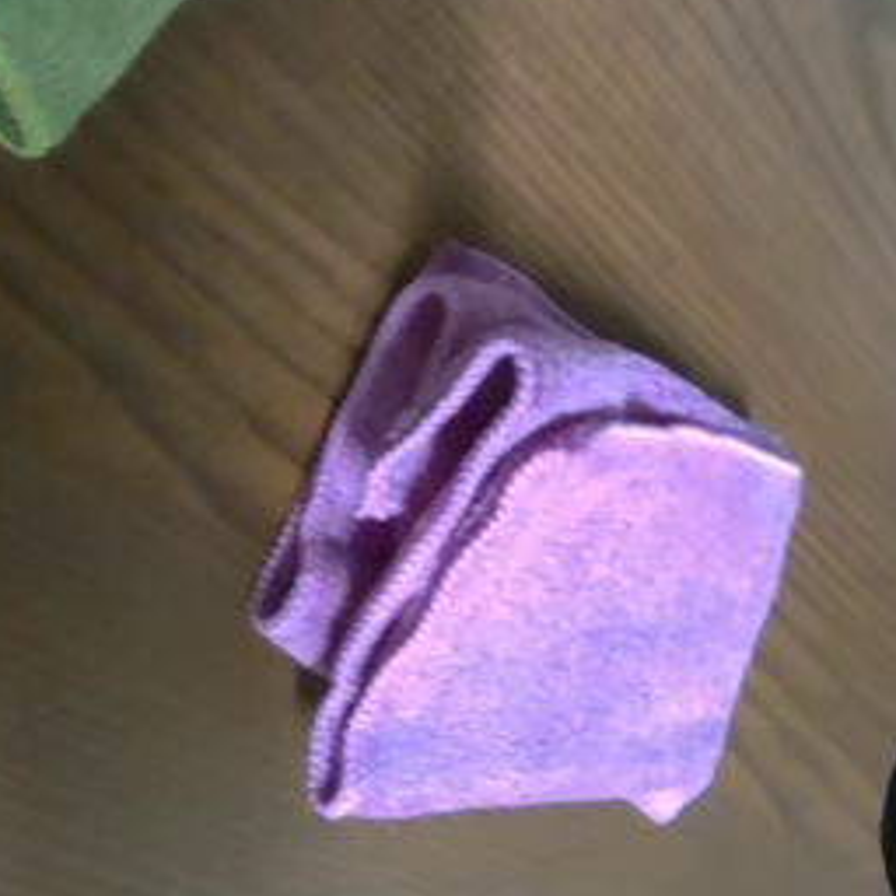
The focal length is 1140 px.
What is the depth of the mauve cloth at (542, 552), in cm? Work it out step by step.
Real size ≈ 11.6 cm
Edge pixels: (424, 813), (633, 354)
Size in pixels = √((633 - 424)² + (813 - 354)²) = 504 px
Depth = focal length · real size / size in pixels = 1140 · 11.6 / 504 = 26.2 cm
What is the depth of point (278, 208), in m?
0.260
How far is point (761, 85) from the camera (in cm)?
35.3
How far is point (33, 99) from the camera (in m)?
0.181
